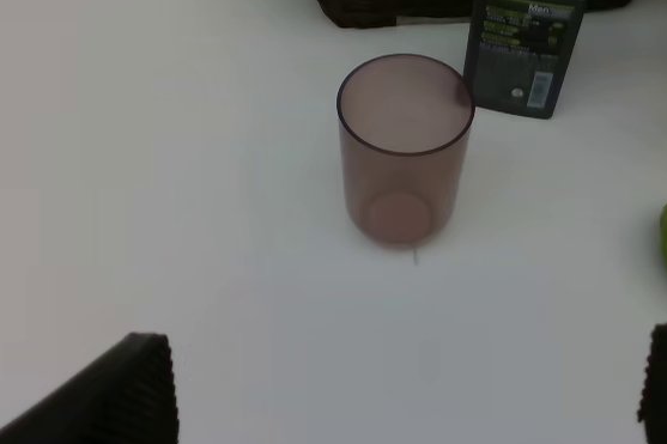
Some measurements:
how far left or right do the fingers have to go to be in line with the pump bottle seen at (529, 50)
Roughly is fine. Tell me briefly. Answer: 8 cm to the right or so.
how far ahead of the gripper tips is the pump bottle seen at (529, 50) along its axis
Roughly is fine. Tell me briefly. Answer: About 33 cm.
